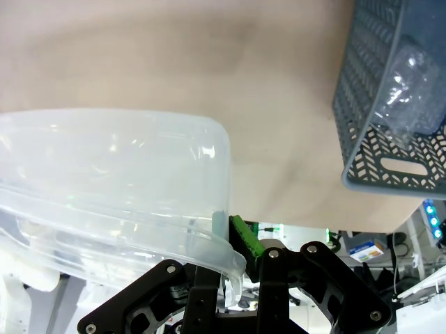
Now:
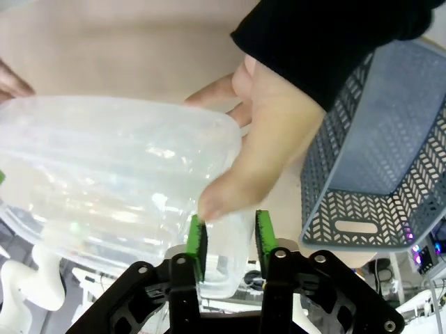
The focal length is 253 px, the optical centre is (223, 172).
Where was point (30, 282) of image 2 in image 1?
[23, 261]
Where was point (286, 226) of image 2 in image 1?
[313, 176]
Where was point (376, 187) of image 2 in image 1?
[418, 124]
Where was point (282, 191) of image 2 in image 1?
[310, 125]
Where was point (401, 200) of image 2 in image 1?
[445, 140]
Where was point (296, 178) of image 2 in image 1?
[327, 108]
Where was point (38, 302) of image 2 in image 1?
[34, 284]
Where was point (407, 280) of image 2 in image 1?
[425, 255]
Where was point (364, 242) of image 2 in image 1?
[417, 185]
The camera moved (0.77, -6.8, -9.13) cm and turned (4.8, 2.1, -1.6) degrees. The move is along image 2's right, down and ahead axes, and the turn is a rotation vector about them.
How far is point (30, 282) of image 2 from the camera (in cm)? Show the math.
Match in image 1: (23, 261)
Lens distortion: too large to triangulate
Estimated depth ≈ 59.7 cm
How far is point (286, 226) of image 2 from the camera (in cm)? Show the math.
Match in image 1: (313, 176)
Lens distortion: too large to triangulate
Estimated depth ≈ 51.2 cm
